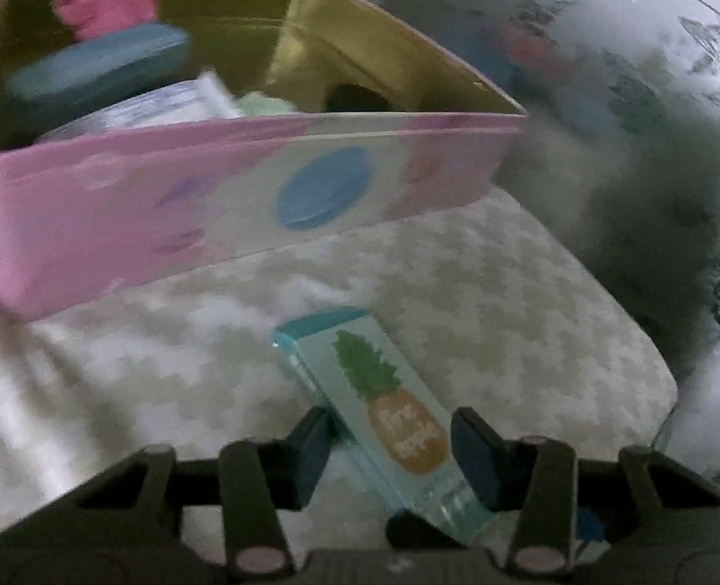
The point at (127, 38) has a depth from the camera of 24.1cm.
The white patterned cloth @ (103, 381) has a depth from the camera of 13.9cm.
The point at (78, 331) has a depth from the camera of 14.6cm.
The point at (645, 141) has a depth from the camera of 34.6cm.
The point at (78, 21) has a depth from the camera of 25.3cm.
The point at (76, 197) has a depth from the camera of 12.4cm.
